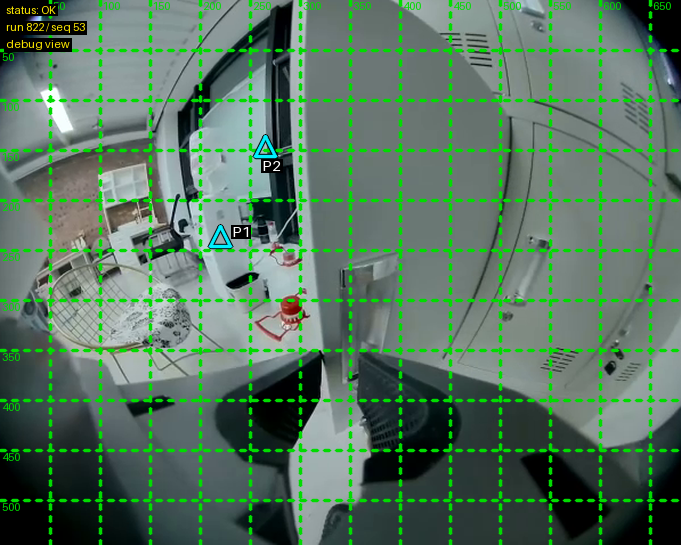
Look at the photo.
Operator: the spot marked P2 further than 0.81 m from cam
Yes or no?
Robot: yes
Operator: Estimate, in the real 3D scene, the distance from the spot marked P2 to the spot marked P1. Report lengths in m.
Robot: 0.85 m
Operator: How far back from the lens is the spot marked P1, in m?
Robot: 1.07 m
